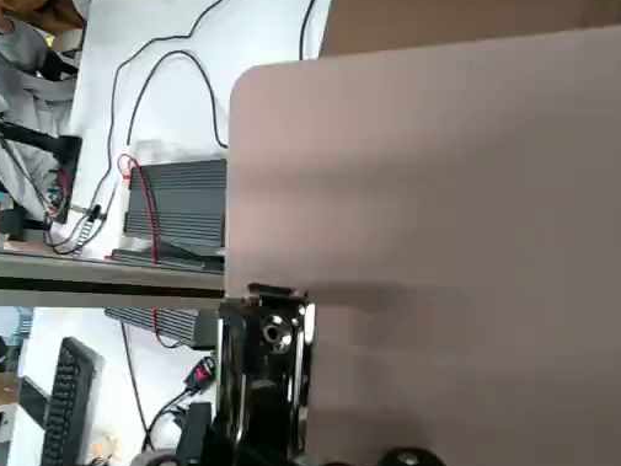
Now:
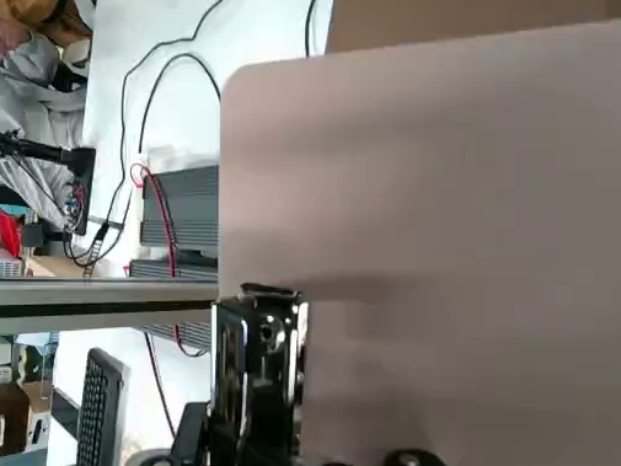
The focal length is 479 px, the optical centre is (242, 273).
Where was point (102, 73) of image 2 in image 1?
[94, 62]
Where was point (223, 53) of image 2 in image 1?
[219, 52]
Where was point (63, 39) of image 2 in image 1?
[54, 29]
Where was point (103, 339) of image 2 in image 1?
[79, 329]
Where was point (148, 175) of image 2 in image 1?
[135, 166]
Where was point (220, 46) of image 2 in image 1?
[217, 45]
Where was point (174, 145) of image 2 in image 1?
[163, 139]
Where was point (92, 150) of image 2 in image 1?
[79, 139]
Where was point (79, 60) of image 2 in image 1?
[69, 50]
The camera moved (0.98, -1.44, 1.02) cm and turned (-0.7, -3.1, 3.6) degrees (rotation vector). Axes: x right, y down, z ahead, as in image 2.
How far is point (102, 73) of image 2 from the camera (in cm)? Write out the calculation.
In image 1: (94, 62)
Lens distortion: small
With the camera's turn undone = (94, 62) rotated by (0.7, 3.1, -3.6) degrees = (108, 67)
Disparity in x = 108 - 102 = 6 px, too small to triangulate
Estimated depth ~ 103.6 cm
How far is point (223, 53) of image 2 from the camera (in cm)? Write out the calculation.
In image 1: (219, 52)
Lens distortion: small
With the camera's turn undone = (219, 52) rotated by (0.7, 3.1, -3.6) degrees = (231, 46)
Disparity in x = 231 - 223 = 8 px, too small to triangulate
Estimated depth ~ 74.4 cm
